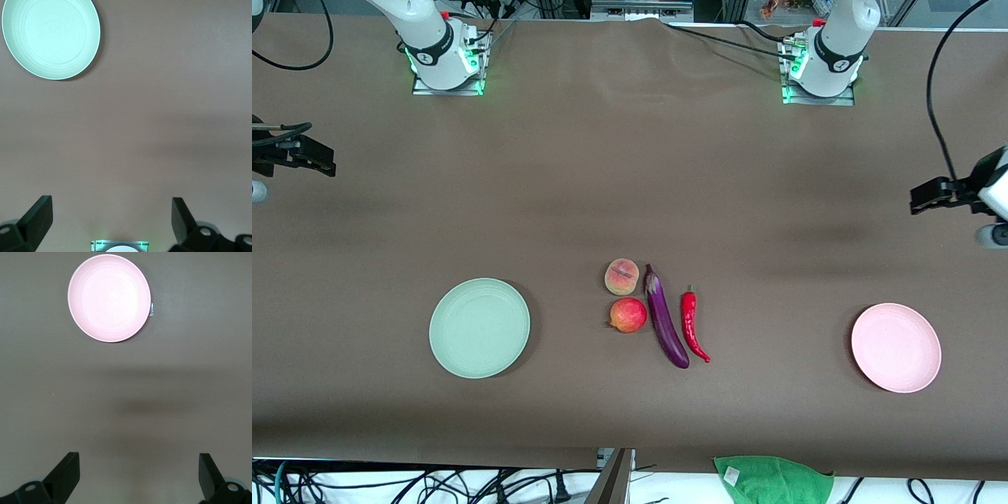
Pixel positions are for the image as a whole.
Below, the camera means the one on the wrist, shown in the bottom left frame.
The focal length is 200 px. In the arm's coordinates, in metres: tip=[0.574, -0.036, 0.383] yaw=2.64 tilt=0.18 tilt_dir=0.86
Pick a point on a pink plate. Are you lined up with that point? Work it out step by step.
Pink plate: pixel (109, 298)
Going straight down, the gripper lands at: (154, 365)
Gap right in the picture: about -0.109 m
Gap up in the picture: about 0.170 m
Picture right, in the arm's axes = (cos(yaw), sin(yaw)) = (cos(2.64), sin(2.64)) = (-0.877, 0.481)
Picture up, in the arm's axes = (-sin(yaw), cos(yaw)) = (-0.481, -0.877)
Move = gap right * picture right + gap up * picture up = -0.109 * (-0.877, 0.481) + 0.170 * (-0.481, -0.877) = (0.014, -0.202) m
Goal = tip + move = (0.574, -0.036) + (0.014, -0.202) = (0.588, -0.238) m
Distance to move = sqrt(0.014^2 + (-0.202)^2) = 0.202 m
Lined up (within 0.02 m)? 0.202 >= 0.02, so no
